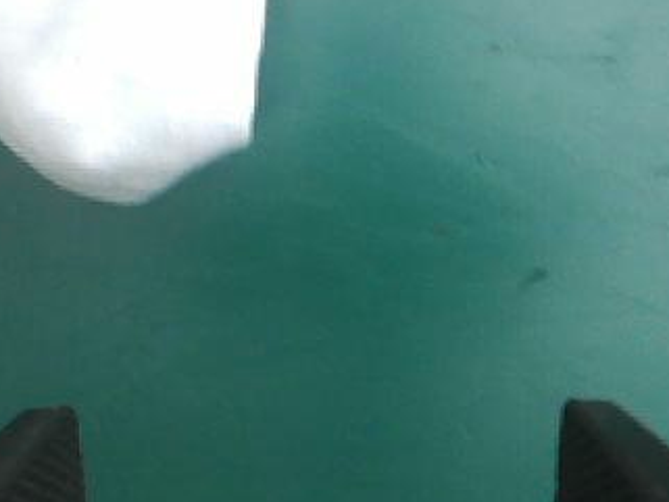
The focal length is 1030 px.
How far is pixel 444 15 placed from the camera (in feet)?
0.60

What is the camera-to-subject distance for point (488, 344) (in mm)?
197

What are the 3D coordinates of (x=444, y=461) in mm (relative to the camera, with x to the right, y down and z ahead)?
(21, 41, 203)

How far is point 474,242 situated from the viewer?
0.632ft

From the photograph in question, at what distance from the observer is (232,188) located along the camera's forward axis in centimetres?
19.1

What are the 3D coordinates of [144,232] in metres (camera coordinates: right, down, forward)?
(-0.036, -0.004, 0.194)

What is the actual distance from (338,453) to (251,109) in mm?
73

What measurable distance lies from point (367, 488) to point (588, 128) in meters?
0.08

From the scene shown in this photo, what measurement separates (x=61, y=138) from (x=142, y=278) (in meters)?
0.04

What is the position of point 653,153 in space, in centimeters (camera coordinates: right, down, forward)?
(5.8, -1.8, 18.8)

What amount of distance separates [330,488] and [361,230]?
5.2cm

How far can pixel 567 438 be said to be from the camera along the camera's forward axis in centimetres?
11.7

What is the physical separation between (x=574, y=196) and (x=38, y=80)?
0.10 m

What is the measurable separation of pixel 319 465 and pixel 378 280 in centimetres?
3.9

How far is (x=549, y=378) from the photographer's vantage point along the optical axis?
0.651ft

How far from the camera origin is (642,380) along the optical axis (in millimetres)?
198

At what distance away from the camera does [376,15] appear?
0.603 feet

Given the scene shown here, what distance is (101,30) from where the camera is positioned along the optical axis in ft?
0.51
